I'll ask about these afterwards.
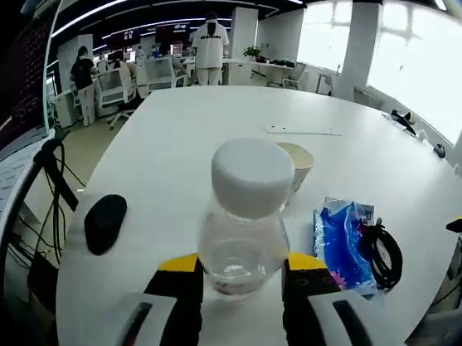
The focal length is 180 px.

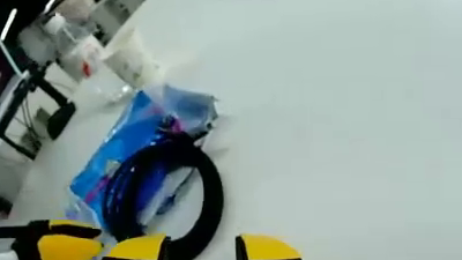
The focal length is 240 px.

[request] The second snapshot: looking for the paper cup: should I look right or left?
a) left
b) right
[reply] a) left
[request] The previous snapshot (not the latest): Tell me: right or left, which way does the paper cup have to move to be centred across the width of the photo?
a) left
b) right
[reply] a) left
